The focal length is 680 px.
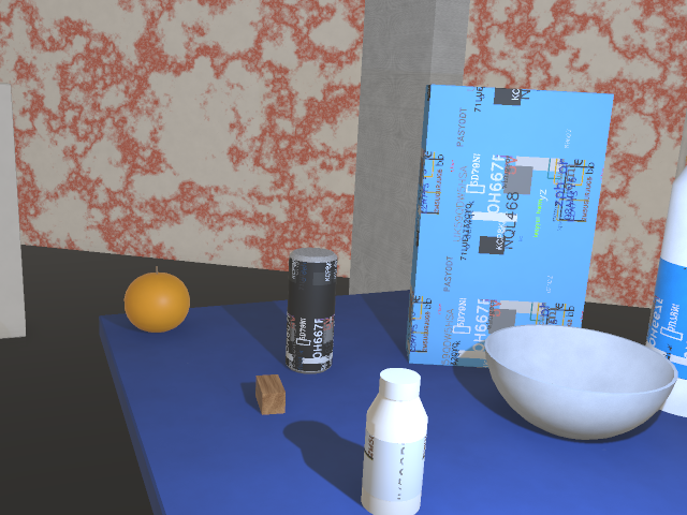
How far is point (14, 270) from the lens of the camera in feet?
7.87

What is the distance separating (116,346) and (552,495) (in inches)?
20.30

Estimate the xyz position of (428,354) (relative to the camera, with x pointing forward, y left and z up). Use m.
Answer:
(0.800, -0.100, -0.114)

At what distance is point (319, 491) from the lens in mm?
538

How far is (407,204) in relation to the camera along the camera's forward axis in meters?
2.43

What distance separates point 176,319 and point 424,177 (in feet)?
1.15

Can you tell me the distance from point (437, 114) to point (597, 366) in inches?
12.59

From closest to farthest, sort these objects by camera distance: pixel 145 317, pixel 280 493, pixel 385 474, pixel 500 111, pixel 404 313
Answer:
1. pixel 385 474
2. pixel 280 493
3. pixel 500 111
4. pixel 145 317
5. pixel 404 313

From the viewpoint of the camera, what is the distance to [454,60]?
2277 mm

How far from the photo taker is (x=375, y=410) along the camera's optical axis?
503 millimetres

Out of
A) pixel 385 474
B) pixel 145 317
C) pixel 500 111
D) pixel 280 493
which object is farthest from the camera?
pixel 145 317

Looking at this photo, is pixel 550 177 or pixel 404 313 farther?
pixel 404 313

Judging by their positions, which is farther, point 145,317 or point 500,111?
point 145,317

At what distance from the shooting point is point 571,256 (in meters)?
0.77

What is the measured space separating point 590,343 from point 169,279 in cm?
49.9

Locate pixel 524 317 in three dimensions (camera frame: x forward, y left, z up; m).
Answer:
(0.787, -0.208, -0.069)

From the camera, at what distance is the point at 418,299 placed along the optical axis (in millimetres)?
784

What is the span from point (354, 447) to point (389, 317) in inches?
14.72

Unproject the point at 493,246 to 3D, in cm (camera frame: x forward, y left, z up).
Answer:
(76.8, -16.8, 1.3)

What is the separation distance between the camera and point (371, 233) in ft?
8.85

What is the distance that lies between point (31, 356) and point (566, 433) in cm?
209.6

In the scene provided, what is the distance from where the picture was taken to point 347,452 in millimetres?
599

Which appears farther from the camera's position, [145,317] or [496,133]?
[145,317]
